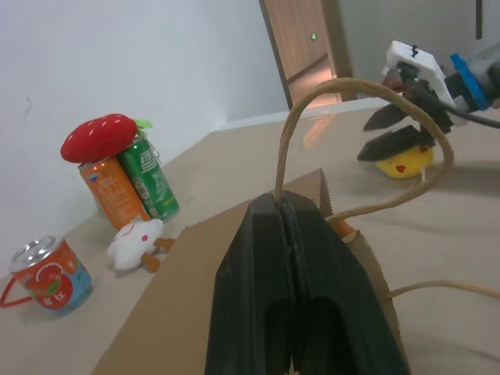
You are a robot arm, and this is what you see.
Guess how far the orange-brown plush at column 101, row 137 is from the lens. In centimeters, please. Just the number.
44.9
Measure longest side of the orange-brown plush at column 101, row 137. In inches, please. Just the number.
4.5
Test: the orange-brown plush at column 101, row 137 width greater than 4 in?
no
